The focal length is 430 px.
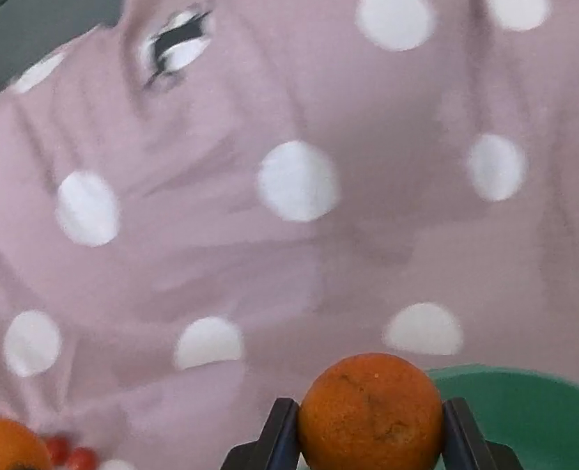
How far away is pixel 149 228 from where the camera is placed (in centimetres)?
37.5

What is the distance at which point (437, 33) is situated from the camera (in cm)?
34.7

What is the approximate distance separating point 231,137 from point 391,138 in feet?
0.453

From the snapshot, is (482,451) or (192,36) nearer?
(482,451)

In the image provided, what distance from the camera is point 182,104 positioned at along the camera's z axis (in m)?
0.357

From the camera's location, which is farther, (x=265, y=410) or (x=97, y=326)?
(x=97, y=326)

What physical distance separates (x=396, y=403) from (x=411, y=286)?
0.310 metres

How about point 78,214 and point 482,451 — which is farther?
point 78,214

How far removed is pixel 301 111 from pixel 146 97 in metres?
0.140

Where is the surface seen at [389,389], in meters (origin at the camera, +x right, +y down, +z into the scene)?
(0.024, 0.039, 0.100)

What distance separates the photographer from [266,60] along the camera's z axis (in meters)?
0.350

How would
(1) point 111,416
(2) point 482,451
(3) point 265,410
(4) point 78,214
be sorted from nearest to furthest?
(2) point 482,451 → (3) point 265,410 → (1) point 111,416 → (4) point 78,214

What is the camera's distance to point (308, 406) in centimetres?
10.5

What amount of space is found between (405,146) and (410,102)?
1.59 inches

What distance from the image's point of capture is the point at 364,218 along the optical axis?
0.383 metres

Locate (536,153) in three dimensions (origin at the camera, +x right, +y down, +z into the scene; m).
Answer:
(0.239, -0.089, 0.371)

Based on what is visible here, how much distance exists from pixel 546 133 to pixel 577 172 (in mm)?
50

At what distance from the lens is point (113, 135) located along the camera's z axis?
14.24 inches

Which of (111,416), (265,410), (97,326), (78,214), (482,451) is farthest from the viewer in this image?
(97,326)

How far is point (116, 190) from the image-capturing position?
1.203 feet

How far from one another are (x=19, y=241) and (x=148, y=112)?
0.190 m

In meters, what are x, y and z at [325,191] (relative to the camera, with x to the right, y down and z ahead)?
(0.030, -0.038, 0.372)

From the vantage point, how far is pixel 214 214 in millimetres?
374
